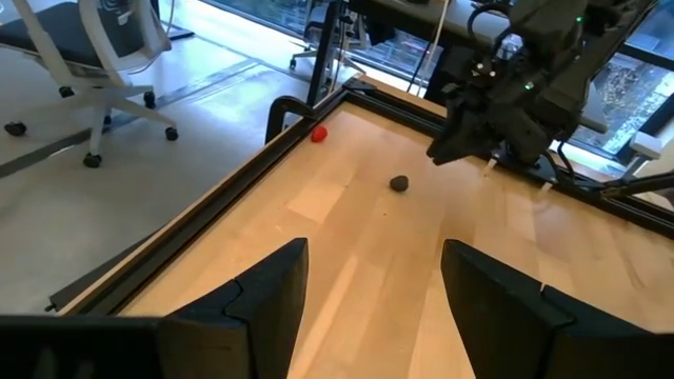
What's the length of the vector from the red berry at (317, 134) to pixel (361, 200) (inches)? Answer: 5.8 in
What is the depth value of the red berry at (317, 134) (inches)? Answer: 21.5 in
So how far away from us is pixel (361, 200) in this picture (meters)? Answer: 0.469 m
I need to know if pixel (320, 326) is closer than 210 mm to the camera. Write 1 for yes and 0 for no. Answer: 0
